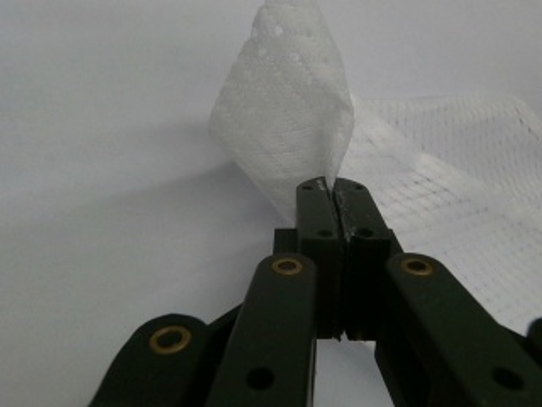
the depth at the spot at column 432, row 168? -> The picture puts the spot at column 432, row 168 at a depth of 17.5 cm.
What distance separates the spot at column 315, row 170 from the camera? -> The camera depth at the spot at column 315, row 170 is 11.6 cm.
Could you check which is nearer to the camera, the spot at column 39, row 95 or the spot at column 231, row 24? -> Of the spot at column 39, row 95 and the spot at column 231, row 24, the one in front from the camera's view is the spot at column 39, row 95.
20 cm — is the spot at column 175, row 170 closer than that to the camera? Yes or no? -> Yes.
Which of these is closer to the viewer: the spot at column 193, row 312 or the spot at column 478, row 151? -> Checking the spot at column 193, row 312 against the spot at column 478, row 151, the one with less depth is the spot at column 193, row 312.
